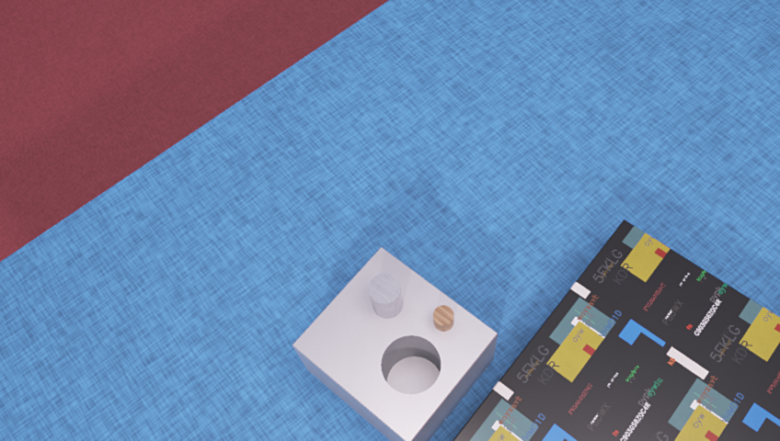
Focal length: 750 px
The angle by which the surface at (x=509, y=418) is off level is 0 degrees.
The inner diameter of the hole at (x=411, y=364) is 1.4 in.
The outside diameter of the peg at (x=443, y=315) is 0.5 in.
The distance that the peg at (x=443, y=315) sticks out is 0.5 in.
